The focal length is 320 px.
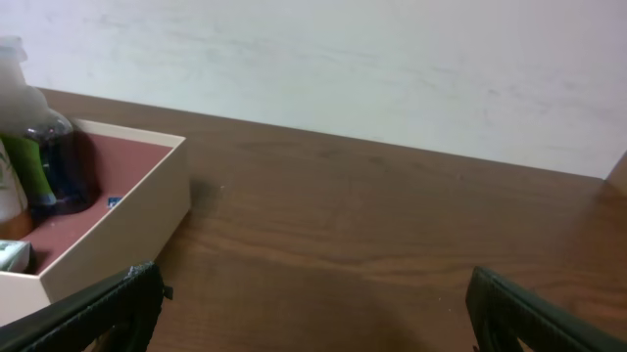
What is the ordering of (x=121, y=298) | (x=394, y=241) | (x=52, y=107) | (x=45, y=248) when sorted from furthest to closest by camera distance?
1. (x=52, y=107)
2. (x=394, y=241)
3. (x=45, y=248)
4. (x=121, y=298)

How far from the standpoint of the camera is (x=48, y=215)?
0.331 meters

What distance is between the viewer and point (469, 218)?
439 mm

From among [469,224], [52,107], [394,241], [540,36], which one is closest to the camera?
[394,241]

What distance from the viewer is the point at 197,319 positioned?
0.856 feet

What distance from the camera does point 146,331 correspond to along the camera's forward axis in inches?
3.49

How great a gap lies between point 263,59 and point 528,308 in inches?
22.09

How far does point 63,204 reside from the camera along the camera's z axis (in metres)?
0.330

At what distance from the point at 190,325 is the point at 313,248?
144 millimetres

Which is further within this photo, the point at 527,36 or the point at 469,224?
the point at 527,36

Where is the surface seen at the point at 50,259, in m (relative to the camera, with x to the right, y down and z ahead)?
(-0.238, 0.078, 0.288)

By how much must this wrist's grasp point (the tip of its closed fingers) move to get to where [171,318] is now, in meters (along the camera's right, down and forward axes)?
(-0.113, 0.083, 0.164)

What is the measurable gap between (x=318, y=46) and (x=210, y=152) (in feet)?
0.838

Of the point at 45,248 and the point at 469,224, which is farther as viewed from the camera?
the point at 469,224

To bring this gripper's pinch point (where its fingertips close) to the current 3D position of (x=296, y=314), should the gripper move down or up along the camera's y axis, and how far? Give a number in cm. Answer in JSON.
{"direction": "down", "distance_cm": 8.8}

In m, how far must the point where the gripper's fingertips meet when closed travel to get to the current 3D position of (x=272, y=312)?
0.203

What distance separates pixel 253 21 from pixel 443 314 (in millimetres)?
505

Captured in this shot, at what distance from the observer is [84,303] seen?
7.0 cm

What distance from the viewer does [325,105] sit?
0.595 metres

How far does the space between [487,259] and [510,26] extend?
378 millimetres

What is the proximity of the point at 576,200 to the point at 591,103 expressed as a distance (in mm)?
177

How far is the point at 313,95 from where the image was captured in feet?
1.925

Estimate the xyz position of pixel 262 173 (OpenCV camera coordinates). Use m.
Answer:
(-0.071, -0.001, 0.465)

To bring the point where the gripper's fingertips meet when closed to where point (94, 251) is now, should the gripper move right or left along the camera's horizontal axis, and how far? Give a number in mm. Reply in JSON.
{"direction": "left", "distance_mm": 149}

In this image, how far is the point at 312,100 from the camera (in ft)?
1.940

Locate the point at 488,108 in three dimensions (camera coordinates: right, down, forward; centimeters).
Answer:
(32.2, -12.0, 57.1)

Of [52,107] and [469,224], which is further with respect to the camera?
[52,107]
